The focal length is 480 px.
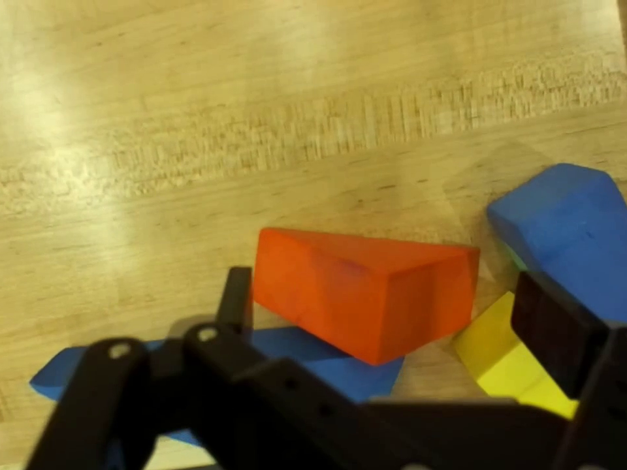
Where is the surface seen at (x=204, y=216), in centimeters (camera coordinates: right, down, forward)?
(-5.2, -0.9, 22.7)

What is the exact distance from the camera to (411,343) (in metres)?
0.200

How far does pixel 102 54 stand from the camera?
209 millimetres

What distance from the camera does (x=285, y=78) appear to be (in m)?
0.211

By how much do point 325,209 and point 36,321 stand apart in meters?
0.158

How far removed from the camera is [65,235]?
229 mm

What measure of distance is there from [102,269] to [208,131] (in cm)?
8.7

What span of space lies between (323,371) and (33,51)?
0.190 meters

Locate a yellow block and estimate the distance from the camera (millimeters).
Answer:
(486, 346), 209 millimeters

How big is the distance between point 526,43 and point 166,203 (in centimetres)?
17.4

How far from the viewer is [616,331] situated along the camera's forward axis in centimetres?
12.1

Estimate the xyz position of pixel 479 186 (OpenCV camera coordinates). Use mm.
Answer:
(76, -22, 222)

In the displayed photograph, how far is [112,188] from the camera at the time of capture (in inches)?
8.80

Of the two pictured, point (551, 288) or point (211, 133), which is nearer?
point (551, 288)

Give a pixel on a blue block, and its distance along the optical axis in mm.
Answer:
[590, 242], 182 mm

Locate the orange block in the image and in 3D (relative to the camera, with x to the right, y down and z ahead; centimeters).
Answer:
(322, 286), at (0.4, 2.2, 20.0)

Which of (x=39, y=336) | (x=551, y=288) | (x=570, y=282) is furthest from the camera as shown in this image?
(x=39, y=336)

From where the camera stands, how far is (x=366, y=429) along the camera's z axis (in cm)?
7.7

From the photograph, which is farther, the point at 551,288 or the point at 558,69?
the point at 558,69

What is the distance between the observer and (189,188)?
0.733 ft
